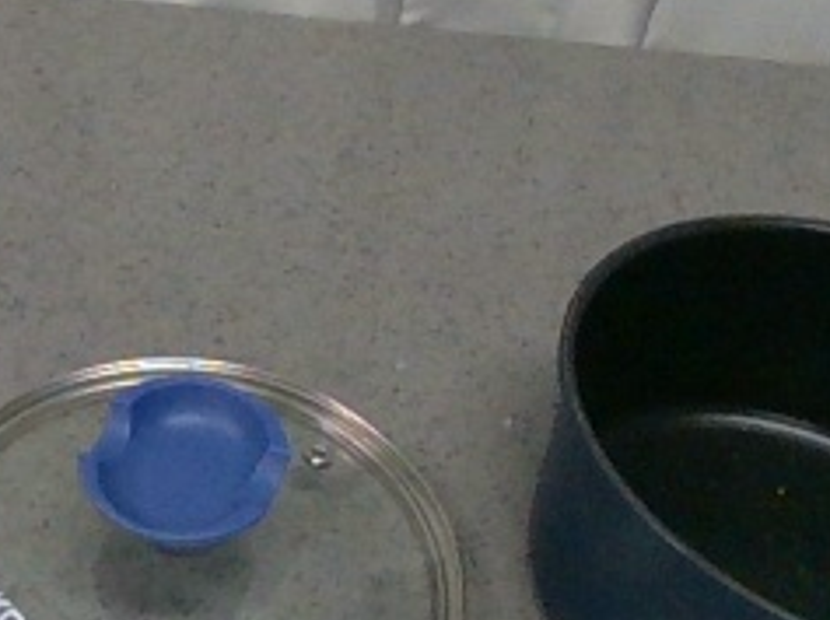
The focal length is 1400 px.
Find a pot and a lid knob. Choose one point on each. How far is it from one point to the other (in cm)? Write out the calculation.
Pot: pixel (754, 341), depth ≈ 47.3 cm
Lid knob: pixel (183, 471), depth ≈ 40.3 cm
Difference across the image ≈ 19.3 cm
Depth difference = 47.3 - 40.3 = 7.0 cm
Straight-line distance = sqrt(difference across the image^2 + depth difference^2) = sqrt(19.3^2 + 7.0^2) = 20.5 cm
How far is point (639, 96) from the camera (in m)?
0.684
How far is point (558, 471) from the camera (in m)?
0.400
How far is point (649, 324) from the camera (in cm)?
45.6
